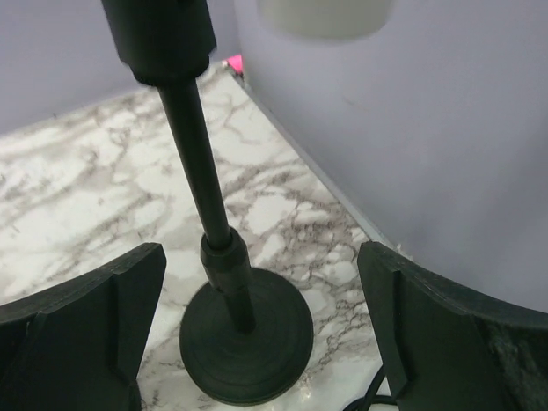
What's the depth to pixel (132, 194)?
Pixel (132, 194) sits about 378 millimeters away.
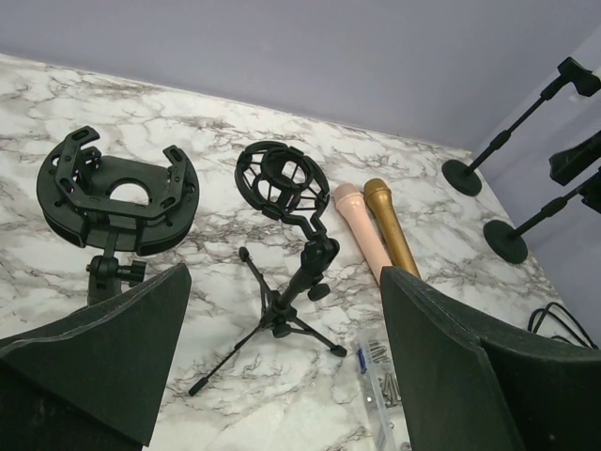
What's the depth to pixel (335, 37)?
Pixel (335, 37) sits about 667 millimeters away.
